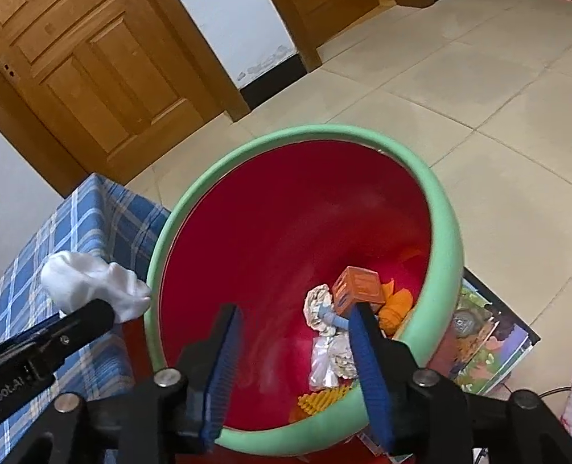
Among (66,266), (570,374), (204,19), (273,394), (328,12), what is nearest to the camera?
(66,266)

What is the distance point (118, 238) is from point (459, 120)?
1024 mm

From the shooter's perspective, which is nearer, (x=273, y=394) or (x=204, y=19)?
(x=273, y=394)

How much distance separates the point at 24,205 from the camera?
1342 mm

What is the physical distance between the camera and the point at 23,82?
4.022 feet

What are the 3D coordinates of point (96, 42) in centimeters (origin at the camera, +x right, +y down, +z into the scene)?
(-90.6, -88.9, 130.1)

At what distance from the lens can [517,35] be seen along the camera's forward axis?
1.13m

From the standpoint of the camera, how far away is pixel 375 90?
4.212 feet

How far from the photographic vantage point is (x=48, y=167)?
4.340 ft

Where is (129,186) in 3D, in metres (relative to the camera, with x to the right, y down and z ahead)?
(-0.836, -0.237, 1.725)

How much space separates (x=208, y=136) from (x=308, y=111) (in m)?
0.54

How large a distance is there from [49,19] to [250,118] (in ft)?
3.75

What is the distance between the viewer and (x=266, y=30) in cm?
142.4

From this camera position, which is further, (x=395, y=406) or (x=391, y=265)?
(x=391, y=265)

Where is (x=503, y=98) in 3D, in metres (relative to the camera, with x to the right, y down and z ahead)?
(0.730, -0.445, 0.945)

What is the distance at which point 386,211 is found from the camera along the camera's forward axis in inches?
12.40

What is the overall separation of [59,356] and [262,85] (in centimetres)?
164.0

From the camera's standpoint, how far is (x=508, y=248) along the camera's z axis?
66.8cm

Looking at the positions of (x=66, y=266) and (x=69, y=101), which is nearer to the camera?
(x=66, y=266)

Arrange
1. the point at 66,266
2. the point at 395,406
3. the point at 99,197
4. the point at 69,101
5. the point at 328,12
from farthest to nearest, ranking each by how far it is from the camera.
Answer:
the point at 328,12 → the point at 69,101 → the point at 99,197 → the point at 66,266 → the point at 395,406

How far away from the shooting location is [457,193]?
2.715 ft

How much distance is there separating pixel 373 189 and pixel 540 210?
0.66m

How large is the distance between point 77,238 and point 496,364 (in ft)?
1.60
